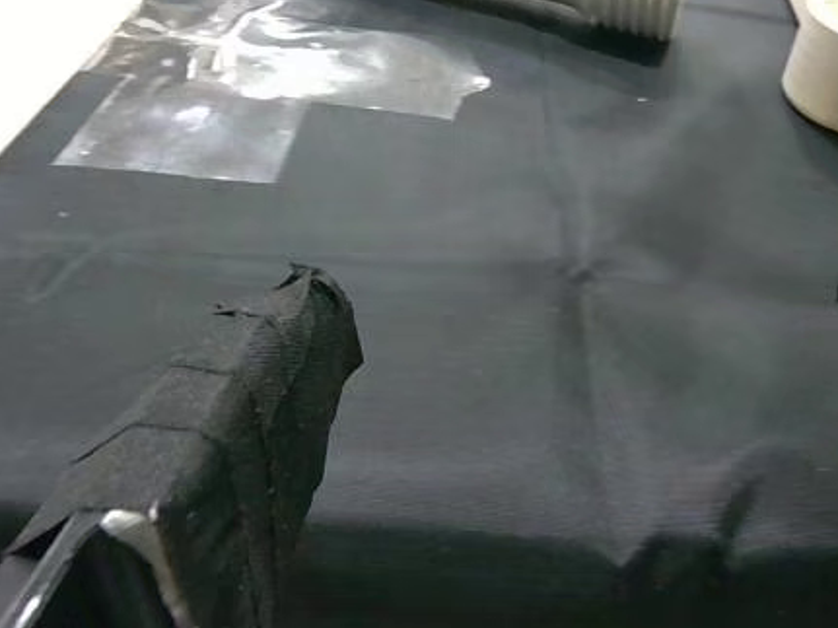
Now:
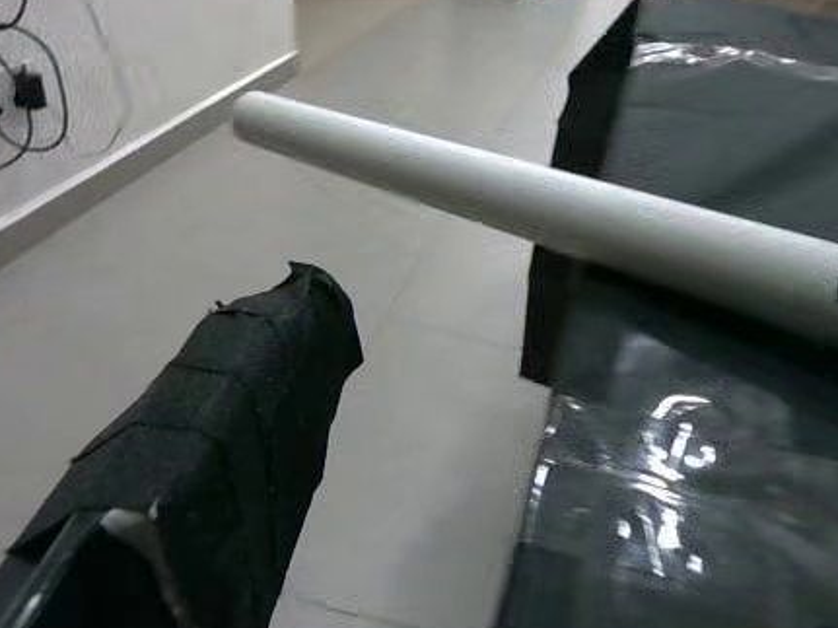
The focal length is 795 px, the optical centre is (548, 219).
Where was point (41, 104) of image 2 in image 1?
out of view
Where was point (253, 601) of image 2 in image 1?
on the gripper
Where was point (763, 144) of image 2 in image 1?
out of view
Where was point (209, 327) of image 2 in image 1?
on the gripper
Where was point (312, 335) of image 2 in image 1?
on the gripper
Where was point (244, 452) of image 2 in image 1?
on the gripper
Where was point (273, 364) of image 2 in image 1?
on the gripper
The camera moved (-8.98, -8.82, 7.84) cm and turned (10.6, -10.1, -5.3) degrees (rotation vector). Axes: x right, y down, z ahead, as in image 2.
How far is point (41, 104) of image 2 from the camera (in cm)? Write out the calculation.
Match in image 1: out of view, so can't triangulate
Depth: about 135.6 cm
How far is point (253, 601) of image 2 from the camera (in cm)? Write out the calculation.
Match in image 1: it moves with the camera, so can't triangulate
Depth: about 7.4 cm
